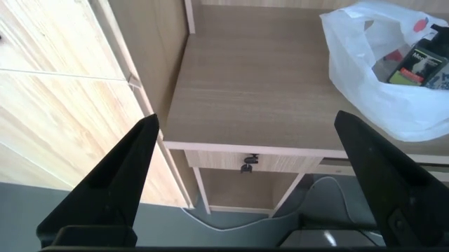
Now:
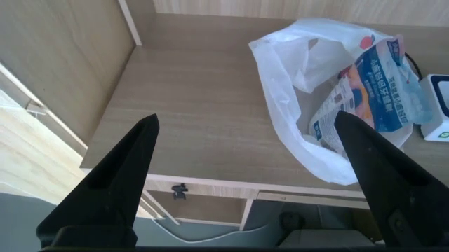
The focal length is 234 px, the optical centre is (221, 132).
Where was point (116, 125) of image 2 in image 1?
[188, 104]
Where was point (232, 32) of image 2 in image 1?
[277, 21]
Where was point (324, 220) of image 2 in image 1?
[349, 205]
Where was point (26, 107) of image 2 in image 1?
[128, 80]
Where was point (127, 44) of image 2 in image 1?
[182, 32]
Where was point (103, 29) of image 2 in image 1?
[172, 14]
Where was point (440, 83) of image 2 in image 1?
out of view
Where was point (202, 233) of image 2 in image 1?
[233, 221]
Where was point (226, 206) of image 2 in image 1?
[258, 194]
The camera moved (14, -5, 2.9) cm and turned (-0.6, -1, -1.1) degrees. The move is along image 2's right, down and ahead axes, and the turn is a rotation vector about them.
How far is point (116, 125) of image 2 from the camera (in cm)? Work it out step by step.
Same point in image 1: (188, 104)
Lens distortion: small
Without the rotation = (188, 104) rotated by (0.6, 1, 1.1) degrees = (193, 101)
Shift in x = 193 − 116 = 77 px
Pixels from centre = 193 − 221 = -28 px
Depth = (focal length × move right − pixels from centre × move ahead) ÷ shift = (234 × 14 − (-28) × 2.9) ÷ 77 = (3276 − (-81.2)) ÷ 77 = 3357.2 ÷ 77 = 43.6 cm
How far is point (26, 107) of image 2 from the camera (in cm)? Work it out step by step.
Same point in image 1: (128, 80)
Lens distortion: small
Without the rotation = (128, 80) rotated by (0.6, 1, 1.1) degrees = (134, 76)
Shift in x = 134 − 26 = 108 px
Pixels from centre = 134 − 221 = -87 px
Depth = (focal length × move right − pixels from centre × move ahead) ÷ shift = (234 × 14 − (-87) × 2.9) ÷ 108 = (3276 − (-252.3)) ÷ 108 = 3528.3 ÷ 108 = 32.7 cm
